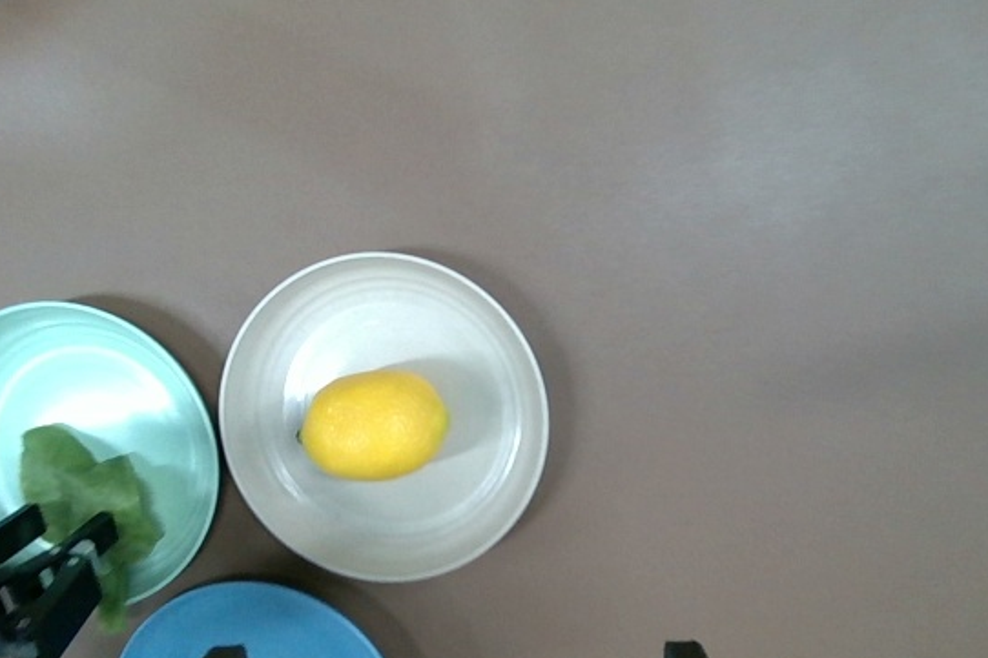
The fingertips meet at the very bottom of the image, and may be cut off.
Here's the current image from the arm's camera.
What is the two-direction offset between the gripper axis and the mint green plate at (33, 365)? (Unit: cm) left: 29.6, up: 4.6
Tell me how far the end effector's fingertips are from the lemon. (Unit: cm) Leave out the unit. 23.1
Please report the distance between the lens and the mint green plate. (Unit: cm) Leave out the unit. 45.9
